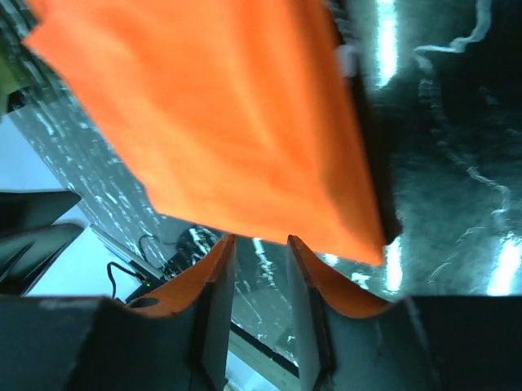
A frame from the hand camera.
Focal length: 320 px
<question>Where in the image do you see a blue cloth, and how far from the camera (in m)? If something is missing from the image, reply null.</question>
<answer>null</answer>
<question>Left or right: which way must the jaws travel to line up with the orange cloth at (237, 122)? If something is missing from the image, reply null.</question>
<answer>Left!</answer>
